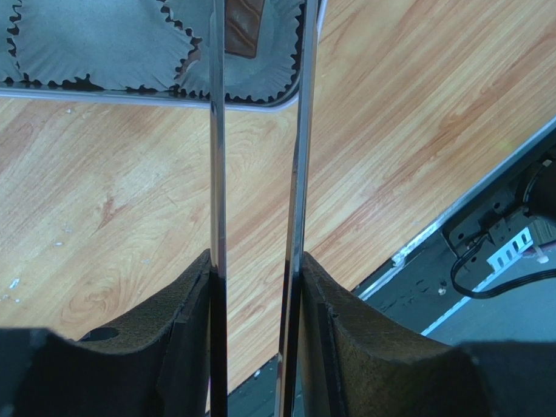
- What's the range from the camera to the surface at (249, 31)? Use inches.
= 7.6
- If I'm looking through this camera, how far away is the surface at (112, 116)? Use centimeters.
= 20.9
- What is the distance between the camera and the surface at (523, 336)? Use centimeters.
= 50.5
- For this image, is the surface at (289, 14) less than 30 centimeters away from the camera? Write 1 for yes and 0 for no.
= 1
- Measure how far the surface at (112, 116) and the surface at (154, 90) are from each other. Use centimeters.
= 4.6
